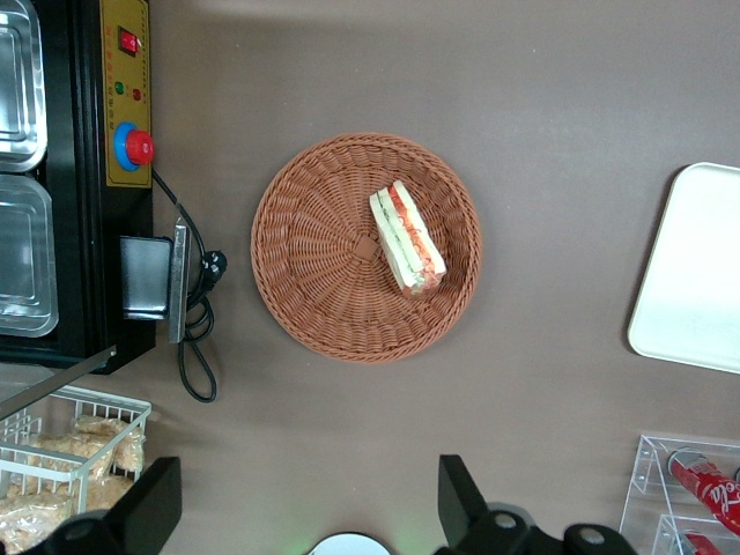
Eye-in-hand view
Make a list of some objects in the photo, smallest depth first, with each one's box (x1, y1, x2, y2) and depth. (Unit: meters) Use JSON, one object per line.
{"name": "black machine", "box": [0, 0, 155, 373], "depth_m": 0.490}
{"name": "wrapped sandwich", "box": [370, 180, 446, 295], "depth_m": 0.502}
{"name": "white wire basket", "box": [0, 386, 151, 513], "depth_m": 0.503}
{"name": "clear plastic container", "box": [0, 173, 58, 338], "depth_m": 0.520}
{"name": "packaged bread", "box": [0, 493, 73, 555], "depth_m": 0.537}
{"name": "red soda can", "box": [668, 447, 740, 534], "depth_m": 0.565}
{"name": "white rectangular tray", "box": [628, 163, 740, 373], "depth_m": 0.603}
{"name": "round wicker tray", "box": [251, 133, 482, 363], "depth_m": 0.608}
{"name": "packaged bread", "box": [27, 434, 113, 491], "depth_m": 0.613}
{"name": "packaged bread", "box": [7, 475, 134, 511], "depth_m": 0.638}
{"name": "packaged bread", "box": [74, 415, 146, 472], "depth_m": 0.643}
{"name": "clear acrylic bin", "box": [620, 436, 740, 555], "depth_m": 0.655}

